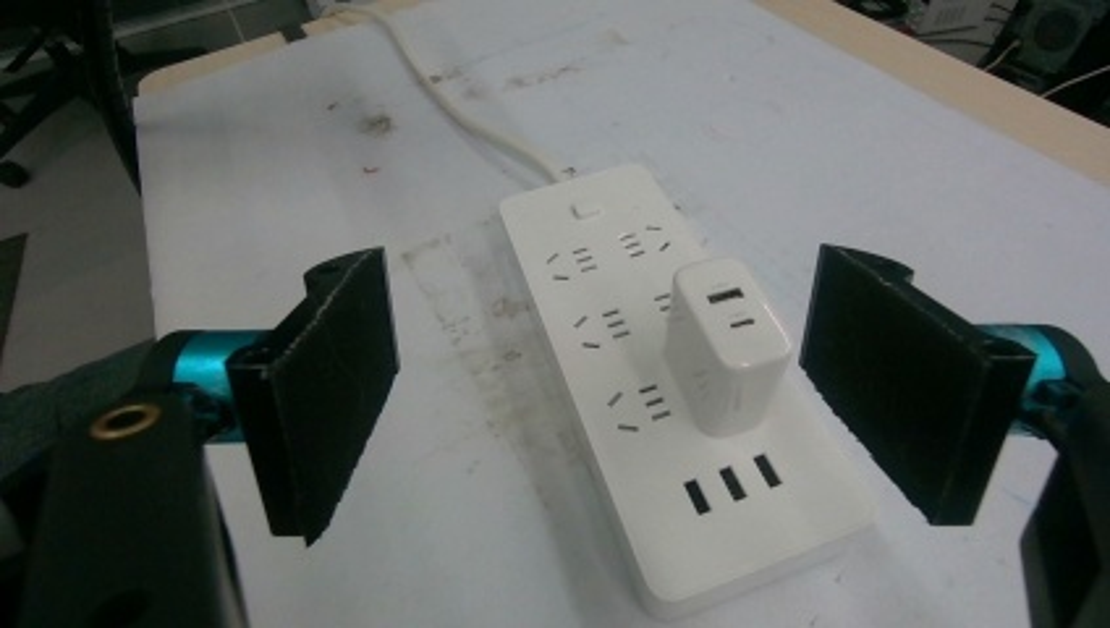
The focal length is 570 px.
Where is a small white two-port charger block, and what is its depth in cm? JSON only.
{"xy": [726, 349], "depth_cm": 18.0}
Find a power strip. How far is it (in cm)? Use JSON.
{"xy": [736, 506], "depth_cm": 19.4}
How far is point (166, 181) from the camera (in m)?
0.400
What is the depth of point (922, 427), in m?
0.083
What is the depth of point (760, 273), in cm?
29.7
